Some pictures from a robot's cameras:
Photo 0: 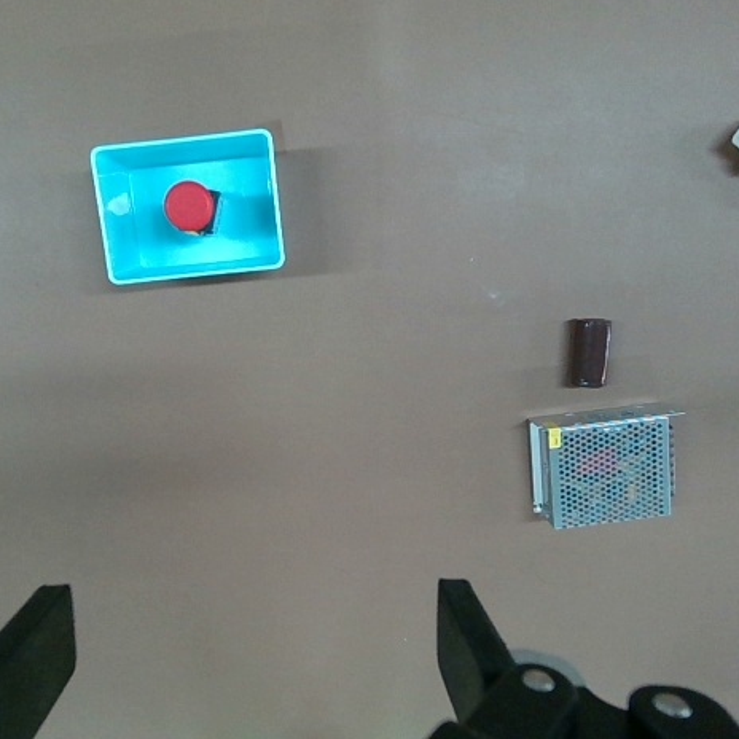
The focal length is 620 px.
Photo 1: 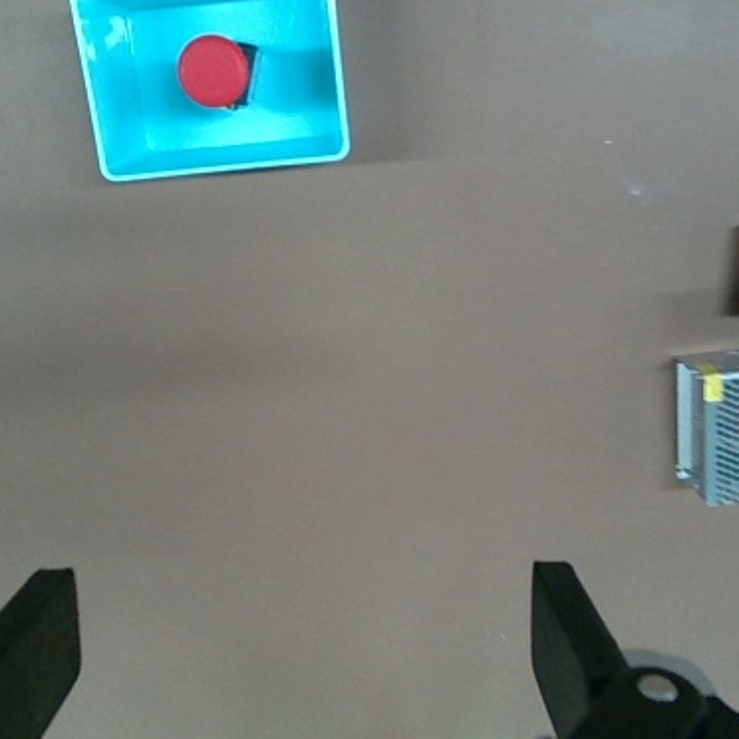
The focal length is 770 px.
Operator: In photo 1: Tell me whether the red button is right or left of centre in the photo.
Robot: left
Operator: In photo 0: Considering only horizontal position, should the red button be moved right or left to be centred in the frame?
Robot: right
